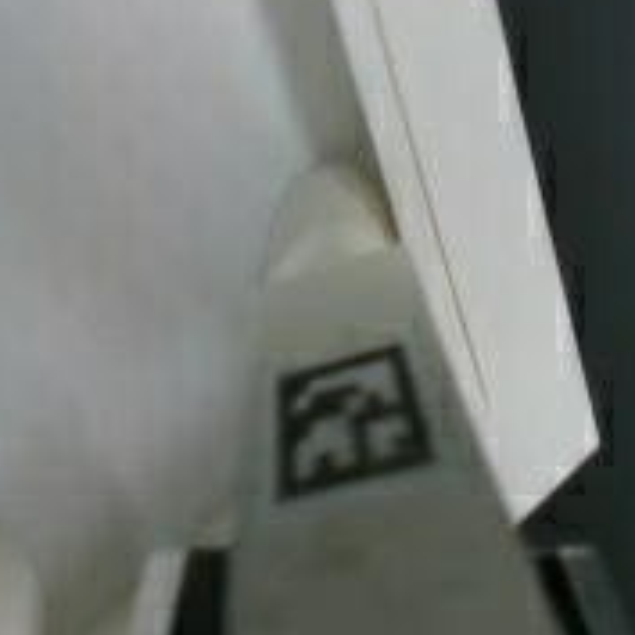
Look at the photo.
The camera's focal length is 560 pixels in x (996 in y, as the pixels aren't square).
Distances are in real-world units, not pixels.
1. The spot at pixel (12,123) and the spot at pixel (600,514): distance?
Approx. 18 cm
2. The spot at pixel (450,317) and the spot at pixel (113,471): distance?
Approx. 10 cm
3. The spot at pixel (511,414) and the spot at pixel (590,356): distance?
Approx. 4 cm
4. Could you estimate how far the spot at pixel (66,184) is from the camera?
Approx. 14 cm
